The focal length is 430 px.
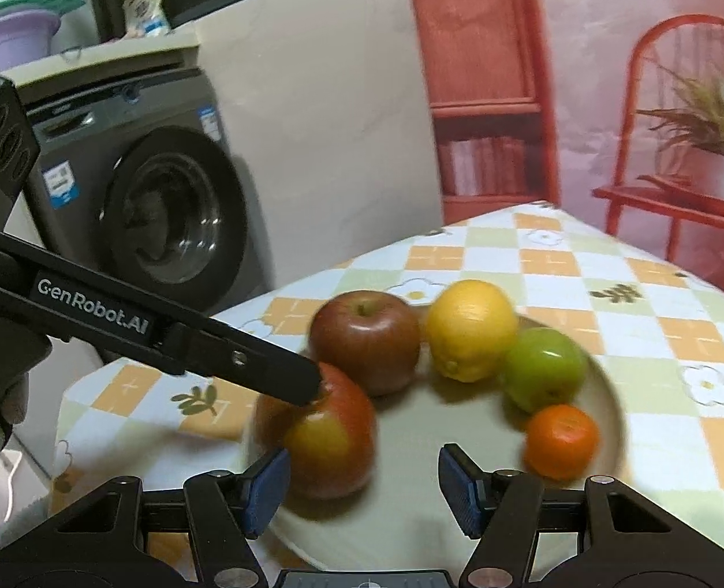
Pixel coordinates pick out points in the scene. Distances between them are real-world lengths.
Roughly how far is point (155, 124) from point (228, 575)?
3.566 ft

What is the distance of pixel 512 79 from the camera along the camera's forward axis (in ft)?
2.01

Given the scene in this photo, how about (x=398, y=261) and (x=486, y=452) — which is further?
(x=398, y=261)

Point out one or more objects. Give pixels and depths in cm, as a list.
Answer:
- washing machine (153, 202): 105.5 cm
- plate (609, 405): 18.7 cm

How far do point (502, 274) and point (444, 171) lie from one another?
1.361 feet

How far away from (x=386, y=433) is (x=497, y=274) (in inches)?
7.97

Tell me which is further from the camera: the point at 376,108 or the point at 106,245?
the point at 376,108

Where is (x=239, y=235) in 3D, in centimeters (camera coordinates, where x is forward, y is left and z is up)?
(116.1, 33.7, 16.9)

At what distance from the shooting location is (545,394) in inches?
7.89

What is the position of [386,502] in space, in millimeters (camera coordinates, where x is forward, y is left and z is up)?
(187, -12, -98)

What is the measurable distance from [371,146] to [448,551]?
1031mm

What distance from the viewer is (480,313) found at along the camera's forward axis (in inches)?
9.08

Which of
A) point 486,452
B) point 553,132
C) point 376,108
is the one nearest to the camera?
point 486,452

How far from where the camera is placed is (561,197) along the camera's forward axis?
26.81 inches

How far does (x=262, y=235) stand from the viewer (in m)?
1.31

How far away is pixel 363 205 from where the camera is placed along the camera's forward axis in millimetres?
1157

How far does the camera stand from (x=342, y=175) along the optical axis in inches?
44.47

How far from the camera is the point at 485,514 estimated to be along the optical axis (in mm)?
86
